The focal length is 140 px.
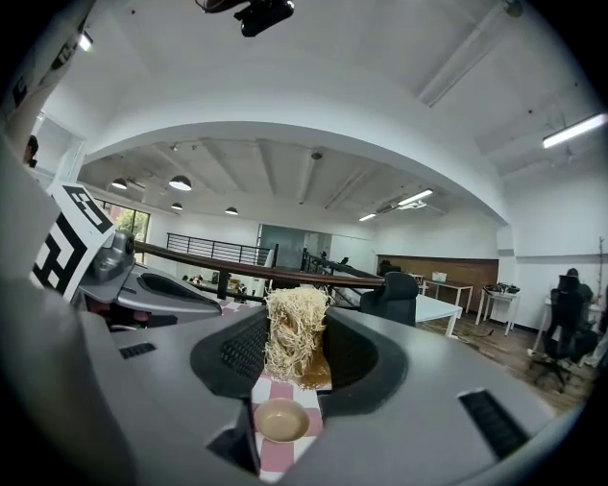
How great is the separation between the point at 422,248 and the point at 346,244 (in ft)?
9.708

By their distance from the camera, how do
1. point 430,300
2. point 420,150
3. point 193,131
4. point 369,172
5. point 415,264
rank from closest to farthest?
point 193,131, point 420,150, point 430,300, point 369,172, point 415,264

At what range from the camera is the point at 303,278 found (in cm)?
100.3

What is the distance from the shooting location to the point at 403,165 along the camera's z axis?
1222mm

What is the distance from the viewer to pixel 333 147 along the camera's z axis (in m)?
1.200

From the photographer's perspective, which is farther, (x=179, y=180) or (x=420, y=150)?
(x=179, y=180)

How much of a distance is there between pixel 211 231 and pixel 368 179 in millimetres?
6607

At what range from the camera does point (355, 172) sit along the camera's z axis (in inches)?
140.08

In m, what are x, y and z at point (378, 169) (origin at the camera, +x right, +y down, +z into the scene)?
(1.855, -1.802, 3.139)

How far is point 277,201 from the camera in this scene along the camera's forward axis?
606.1 cm

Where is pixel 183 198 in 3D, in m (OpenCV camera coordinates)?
(-5.803, -2.131, 5.671)

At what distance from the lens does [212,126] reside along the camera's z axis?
0.967 m

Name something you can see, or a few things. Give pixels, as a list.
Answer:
- bristles (297,328)
- bowl (282,421)

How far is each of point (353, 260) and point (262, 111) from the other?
20.165 ft

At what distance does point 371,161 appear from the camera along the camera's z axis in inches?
117.35

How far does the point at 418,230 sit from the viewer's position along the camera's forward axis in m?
4.310

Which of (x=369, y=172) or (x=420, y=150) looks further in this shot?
(x=369, y=172)

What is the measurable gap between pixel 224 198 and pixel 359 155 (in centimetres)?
629.4
